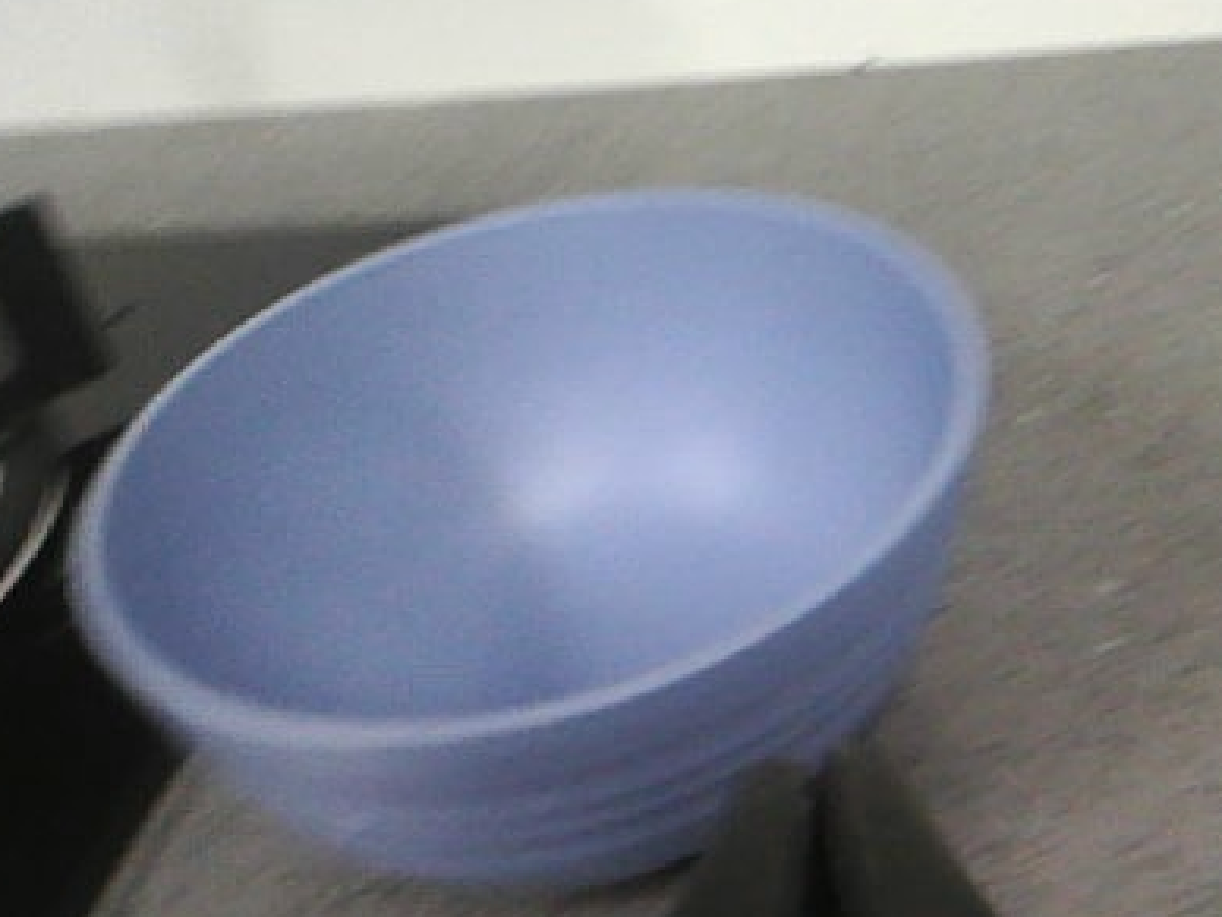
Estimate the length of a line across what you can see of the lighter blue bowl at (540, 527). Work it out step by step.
True size ≈ 14.7 cm
Edges: (221, 771), (921, 250)
Size in the image = √((921 - 221)² + (771 - 250)²) = 873 px
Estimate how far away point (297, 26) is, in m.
0.553
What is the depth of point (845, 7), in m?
0.537
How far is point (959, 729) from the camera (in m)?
0.289
